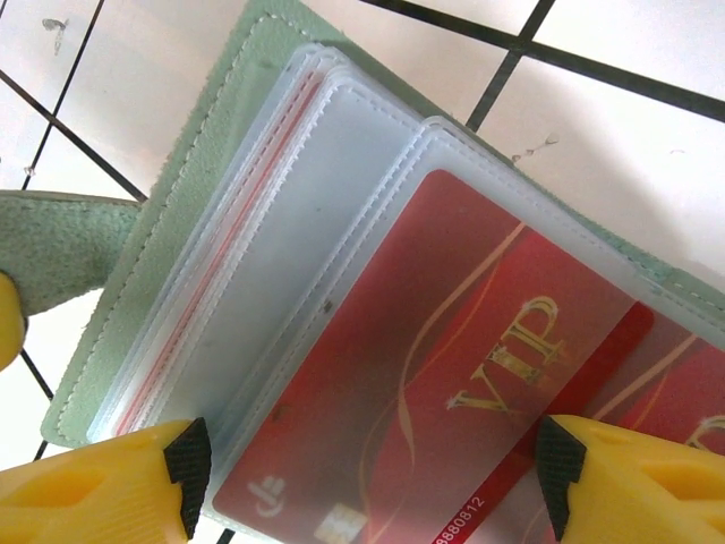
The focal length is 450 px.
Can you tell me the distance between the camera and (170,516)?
7.7 cm

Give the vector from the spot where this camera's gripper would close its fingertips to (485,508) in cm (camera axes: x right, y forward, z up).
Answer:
(2.5, 0.3, -1.6)

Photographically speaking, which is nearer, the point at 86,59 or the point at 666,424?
the point at 666,424

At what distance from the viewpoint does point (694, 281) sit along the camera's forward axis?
9.1cm

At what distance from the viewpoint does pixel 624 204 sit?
9.9 cm

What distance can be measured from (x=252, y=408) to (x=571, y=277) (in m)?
0.066

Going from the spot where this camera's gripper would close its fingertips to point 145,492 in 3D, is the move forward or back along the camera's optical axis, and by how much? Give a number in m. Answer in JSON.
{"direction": "back", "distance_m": 0.024}

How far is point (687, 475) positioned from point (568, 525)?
0.073 ft

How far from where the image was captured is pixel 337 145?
0.074m

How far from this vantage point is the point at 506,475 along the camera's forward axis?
94 millimetres

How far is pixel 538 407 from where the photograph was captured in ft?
0.292

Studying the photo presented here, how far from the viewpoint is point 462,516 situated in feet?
0.318

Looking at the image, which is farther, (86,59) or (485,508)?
(86,59)

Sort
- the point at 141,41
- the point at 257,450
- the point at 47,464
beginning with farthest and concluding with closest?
1. the point at 141,41
2. the point at 257,450
3. the point at 47,464

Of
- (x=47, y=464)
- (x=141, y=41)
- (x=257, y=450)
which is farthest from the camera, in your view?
(x=141, y=41)

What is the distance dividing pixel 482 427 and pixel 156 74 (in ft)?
0.605

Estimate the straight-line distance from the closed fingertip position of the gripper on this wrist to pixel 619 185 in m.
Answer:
0.079

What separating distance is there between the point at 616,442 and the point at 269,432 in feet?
0.209

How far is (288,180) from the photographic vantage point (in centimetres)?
7.6

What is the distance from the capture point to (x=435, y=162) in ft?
0.248

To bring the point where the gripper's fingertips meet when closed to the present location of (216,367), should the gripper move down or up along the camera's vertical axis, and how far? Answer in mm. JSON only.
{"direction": "up", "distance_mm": 17}

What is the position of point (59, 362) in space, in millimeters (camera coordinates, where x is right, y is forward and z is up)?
(-135, 197, -38)

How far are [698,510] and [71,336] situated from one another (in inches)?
8.63

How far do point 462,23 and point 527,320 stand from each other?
86 mm

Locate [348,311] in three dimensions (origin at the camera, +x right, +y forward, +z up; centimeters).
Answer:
(-0.3, 8.3, -0.6)

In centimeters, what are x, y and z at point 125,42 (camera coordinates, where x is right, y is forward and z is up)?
(-10.6, 19.8, 10.5)
